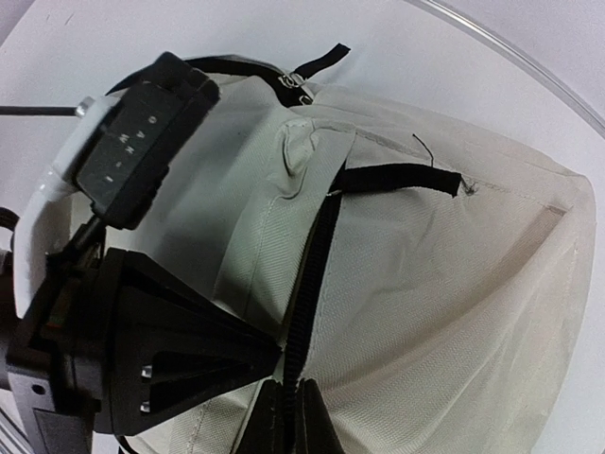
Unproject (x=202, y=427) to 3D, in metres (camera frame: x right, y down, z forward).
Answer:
(-0.049, 0.105, 0.146)

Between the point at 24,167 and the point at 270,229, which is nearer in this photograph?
the point at 270,229

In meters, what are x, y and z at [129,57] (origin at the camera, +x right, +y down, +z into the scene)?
(-0.190, -0.194, 0.303)

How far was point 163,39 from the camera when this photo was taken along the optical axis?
303 mm

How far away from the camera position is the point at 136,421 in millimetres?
103

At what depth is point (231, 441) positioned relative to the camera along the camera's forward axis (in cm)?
14.1

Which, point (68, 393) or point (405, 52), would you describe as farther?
point (405, 52)

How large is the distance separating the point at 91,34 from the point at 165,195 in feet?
1.073

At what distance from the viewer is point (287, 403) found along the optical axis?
0.249 ft

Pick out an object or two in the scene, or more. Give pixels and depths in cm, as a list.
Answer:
- bag (454, 285): 18.4 cm

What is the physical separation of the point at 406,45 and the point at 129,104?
309mm

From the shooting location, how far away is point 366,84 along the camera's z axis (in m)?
0.286

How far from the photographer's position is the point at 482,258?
0.625 ft

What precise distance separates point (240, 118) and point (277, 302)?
0.341ft

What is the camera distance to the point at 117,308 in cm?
8.9

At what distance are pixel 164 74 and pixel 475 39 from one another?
14.32 inches

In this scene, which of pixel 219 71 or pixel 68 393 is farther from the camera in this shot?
pixel 219 71

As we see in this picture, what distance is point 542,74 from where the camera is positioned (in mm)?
284
